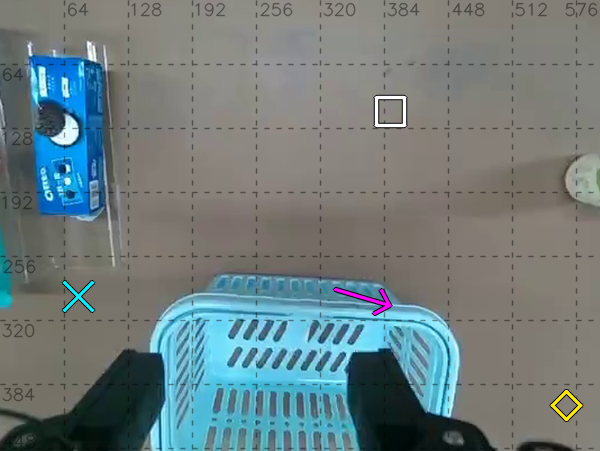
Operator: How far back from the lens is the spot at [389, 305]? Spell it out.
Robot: forty-five centimetres
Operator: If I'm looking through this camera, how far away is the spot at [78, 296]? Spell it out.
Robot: sixty-one centimetres
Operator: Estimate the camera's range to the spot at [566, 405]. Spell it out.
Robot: sixty-eight centimetres
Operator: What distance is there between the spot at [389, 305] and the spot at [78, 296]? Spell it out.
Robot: forty-four centimetres
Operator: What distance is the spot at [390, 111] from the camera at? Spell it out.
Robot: fifty-seven centimetres
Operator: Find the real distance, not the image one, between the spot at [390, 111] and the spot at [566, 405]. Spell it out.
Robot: fifty-three centimetres
